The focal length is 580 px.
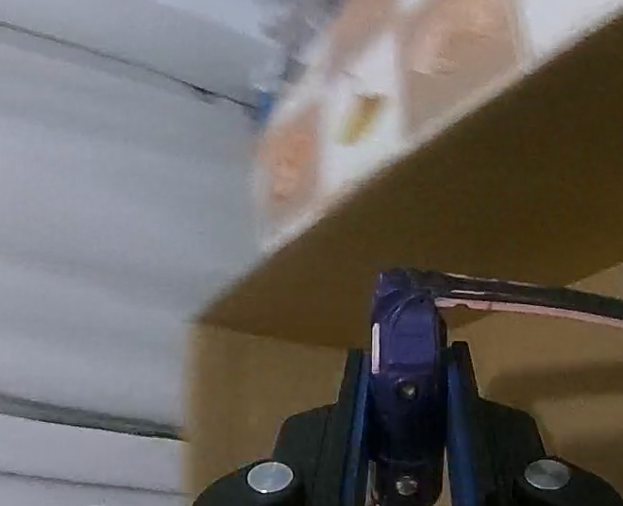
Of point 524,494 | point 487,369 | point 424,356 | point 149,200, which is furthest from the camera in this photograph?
point 149,200

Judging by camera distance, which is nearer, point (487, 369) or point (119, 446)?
point (487, 369)

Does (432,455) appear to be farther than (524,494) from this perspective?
Yes

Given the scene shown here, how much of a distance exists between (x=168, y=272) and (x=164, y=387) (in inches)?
10.28

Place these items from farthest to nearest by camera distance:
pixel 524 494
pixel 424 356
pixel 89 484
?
pixel 89 484, pixel 424 356, pixel 524 494

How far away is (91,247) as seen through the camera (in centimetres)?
122.6

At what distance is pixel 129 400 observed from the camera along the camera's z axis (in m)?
1.168

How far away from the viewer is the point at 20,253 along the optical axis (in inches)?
44.77

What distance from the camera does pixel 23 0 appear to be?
1266 mm

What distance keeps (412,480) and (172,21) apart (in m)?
1.486

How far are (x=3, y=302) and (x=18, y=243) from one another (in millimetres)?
132

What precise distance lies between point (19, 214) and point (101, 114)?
1.125 feet

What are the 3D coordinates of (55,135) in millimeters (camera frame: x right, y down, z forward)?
(-613, -265, 1264)

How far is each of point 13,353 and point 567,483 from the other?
3.932ft

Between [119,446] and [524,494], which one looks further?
[119,446]

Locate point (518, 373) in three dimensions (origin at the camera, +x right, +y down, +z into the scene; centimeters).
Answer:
(8.4, 5.1, 22.7)

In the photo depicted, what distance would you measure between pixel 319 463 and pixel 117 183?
1319 millimetres

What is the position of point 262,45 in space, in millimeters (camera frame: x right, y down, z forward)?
(-140, -545, 1479)

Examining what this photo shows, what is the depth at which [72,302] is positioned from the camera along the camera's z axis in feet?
3.824

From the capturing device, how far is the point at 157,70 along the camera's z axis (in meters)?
1.508

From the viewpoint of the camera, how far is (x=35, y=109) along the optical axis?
1254 mm

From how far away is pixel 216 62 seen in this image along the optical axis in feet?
5.014

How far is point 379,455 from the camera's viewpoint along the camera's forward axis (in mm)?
109
